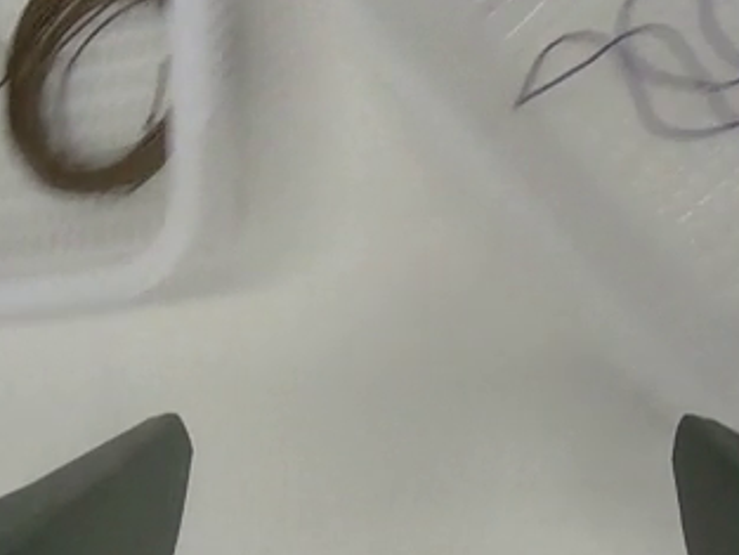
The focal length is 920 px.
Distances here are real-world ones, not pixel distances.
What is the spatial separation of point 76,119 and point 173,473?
1.276ft

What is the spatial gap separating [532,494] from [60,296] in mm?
210

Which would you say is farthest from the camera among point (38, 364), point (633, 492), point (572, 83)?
point (38, 364)

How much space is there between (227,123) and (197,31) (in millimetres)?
109

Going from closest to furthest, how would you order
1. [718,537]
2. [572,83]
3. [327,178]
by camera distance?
1. [718,537]
2. [572,83]
3. [327,178]

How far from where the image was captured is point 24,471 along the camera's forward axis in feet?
1.58

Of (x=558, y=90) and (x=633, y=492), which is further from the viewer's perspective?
(x=558, y=90)

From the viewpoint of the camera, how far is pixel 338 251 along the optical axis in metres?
0.44

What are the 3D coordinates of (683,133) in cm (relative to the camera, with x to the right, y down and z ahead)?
(13.3, -6.1, 38.7)

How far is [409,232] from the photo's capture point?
42.9 centimetres

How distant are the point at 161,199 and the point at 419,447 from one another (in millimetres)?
182

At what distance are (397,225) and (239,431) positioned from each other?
0.407 ft

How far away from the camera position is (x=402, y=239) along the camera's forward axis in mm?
430

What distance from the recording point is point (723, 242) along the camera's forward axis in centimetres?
37.5

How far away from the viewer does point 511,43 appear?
1.377 feet

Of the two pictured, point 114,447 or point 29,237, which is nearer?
point 114,447

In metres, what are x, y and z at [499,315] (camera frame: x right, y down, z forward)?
(0.058, 0.017, 0.407)

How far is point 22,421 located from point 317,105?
22.5cm

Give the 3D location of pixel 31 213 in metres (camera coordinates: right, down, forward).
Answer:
(-0.178, -0.033, 0.501)

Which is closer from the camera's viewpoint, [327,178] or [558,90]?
[558,90]

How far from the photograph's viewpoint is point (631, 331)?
0.39m

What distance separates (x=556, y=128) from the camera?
40.9cm

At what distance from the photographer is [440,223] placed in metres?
0.42
